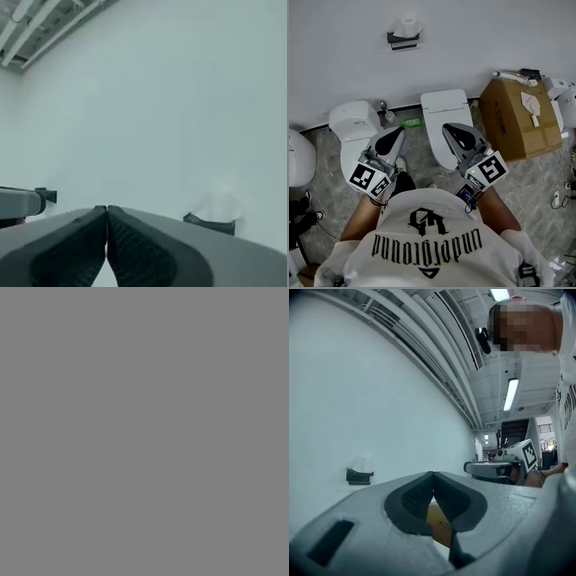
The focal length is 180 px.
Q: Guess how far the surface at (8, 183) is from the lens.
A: The range from the camera to the surface at (8, 183) is 173.6 cm.
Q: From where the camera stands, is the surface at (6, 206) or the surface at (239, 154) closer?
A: Between the surface at (6, 206) and the surface at (239, 154), the one more in the foreground is the surface at (6, 206).
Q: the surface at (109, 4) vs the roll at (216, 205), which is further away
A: Comparing the surface at (109, 4) with the roll at (216, 205), the object at greater depth is the surface at (109, 4).
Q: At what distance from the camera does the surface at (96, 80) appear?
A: The depth of the surface at (96, 80) is 111.9 cm.
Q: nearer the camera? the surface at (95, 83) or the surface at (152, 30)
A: In the depth comparison of the surface at (95, 83) and the surface at (152, 30), the closer one is the surface at (152, 30).
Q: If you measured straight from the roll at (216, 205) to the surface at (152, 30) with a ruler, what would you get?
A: Measured in 3D, the distance from the roll at (216, 205) to the surface at (152, 30) is 91.6 cm.
